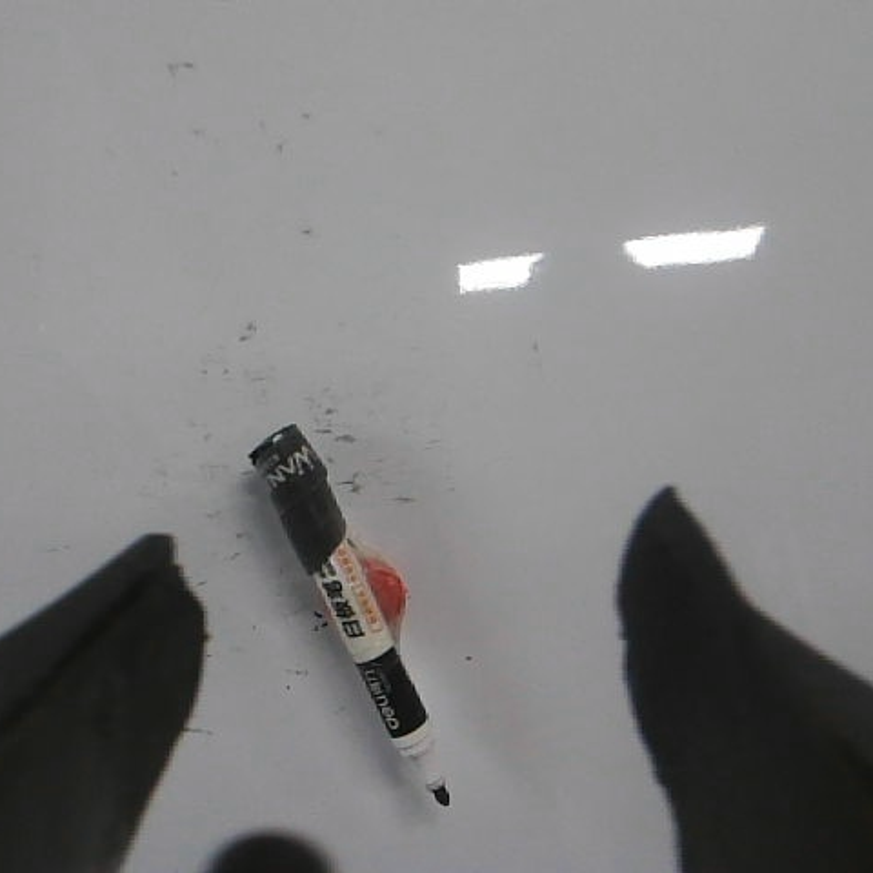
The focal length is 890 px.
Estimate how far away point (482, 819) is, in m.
0.329
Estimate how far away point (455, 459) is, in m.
0.321
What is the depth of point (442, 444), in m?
0.321
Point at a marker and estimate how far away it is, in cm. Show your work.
Position in the image: (284, 459)
Edge pixels: (272, 433), (446, 789)
Span in pixels = √((446 − 272)² + (789 − 433)²) = 396 px
Real span ≈ 14.2 cm
Depth = focal length × real span / span in pixels = 890 × 14.2 / 396 = 31.9 cm
